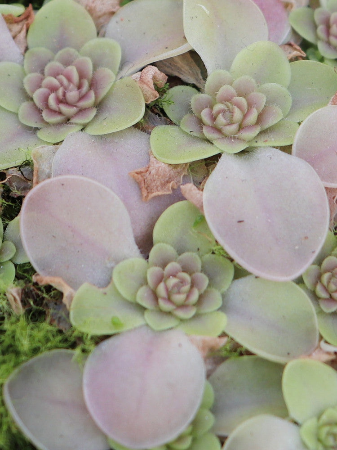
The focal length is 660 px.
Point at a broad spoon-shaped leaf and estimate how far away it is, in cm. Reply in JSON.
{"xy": [116, 173], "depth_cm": 13.9}
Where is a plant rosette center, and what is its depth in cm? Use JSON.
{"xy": [173, 285], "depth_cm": 12.6}
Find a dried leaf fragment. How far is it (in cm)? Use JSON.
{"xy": [158, 177], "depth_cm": 13.9}
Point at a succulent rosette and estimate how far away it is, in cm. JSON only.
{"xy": [230, 108], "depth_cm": 14.0}
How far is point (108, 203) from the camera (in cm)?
13.2
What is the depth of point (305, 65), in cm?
14.9
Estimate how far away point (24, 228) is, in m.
0.129
